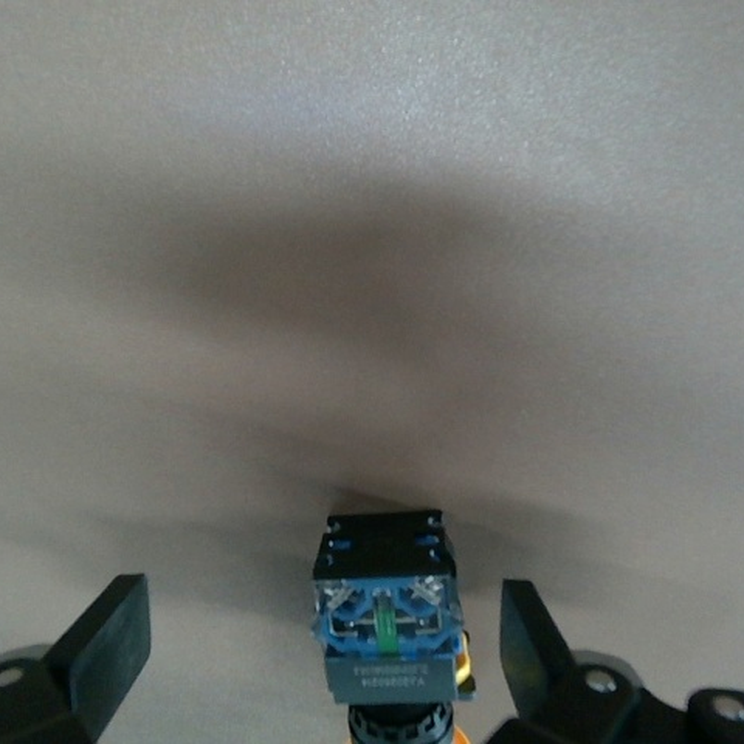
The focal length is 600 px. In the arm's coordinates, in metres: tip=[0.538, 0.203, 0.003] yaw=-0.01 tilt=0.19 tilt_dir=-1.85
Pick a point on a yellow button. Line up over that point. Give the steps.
Yellow button: at (386, 597)
Where the gripper would land: (330, 592)
Offset right in the picture ≈ 0.016 m
Offset up in the picture ≈ 0.013 m
Picture right, in the arm's axes = (cos(yaw), sin(yaw)) = (cos(-0.01), sin(-0.01)) = (1.000, -0.010)
Picture up, in the arm's axes = (-sin(yaw), cos(yaw)) = (0.010, 1.000)
Move = offset right * picture right + offset up * picture up = 0.016 * (1.000, -0.010) + 0.013 * (0.010, 1.000) = (0.016, 0.013) m
Target = tip + move = (0.538, 0.203) + (0.016, 0.013) = (0.554, 0.216) m
Length of the move = sqrt(0.016^2 + 0.013^2) = 0.021 m
Lined up before moving (within 0.02 m)? 0.021 >= 0.02, so no
